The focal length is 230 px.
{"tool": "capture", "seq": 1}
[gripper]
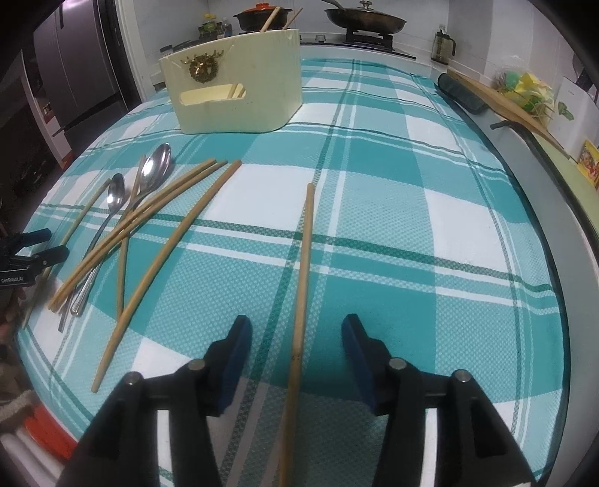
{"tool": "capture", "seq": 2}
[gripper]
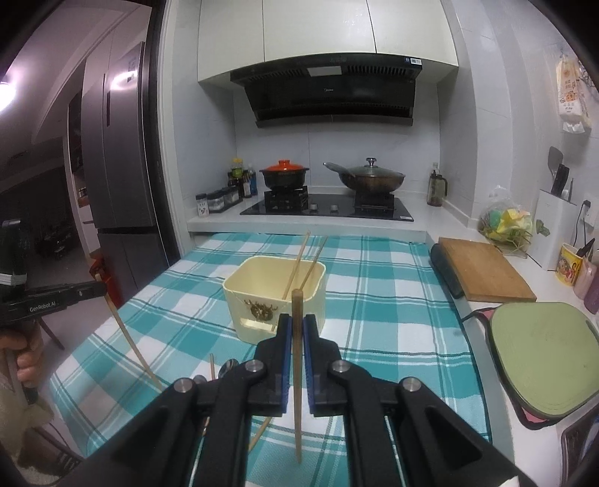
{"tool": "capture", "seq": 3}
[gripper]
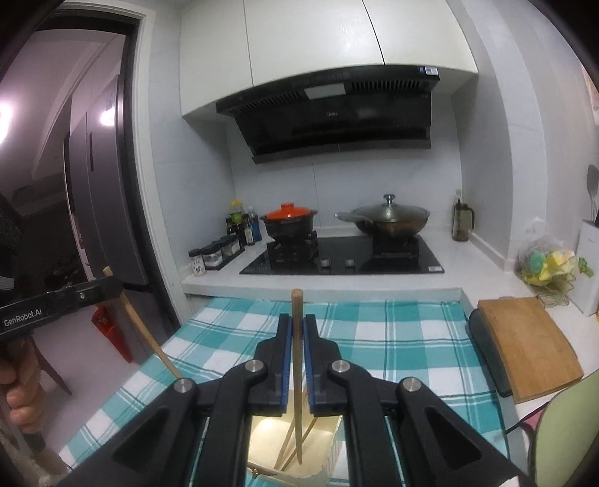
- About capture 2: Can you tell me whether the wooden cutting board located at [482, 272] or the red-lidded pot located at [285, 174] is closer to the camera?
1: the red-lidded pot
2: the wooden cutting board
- 2
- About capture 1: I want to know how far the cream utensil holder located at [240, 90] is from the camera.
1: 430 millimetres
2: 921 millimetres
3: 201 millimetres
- 3
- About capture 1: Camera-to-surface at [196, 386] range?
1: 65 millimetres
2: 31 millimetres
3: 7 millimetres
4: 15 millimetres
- 1
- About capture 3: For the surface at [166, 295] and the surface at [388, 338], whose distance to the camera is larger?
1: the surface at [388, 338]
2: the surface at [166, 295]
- 2
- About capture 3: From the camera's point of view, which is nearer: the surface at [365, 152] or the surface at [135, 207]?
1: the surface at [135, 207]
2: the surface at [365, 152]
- 1
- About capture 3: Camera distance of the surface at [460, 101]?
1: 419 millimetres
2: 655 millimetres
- 2
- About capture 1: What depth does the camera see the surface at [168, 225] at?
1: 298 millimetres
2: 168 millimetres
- 2
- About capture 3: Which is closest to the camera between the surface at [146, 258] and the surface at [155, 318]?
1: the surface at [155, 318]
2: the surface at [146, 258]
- 2
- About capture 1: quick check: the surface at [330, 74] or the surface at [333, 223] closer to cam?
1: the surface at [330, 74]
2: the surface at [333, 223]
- 2
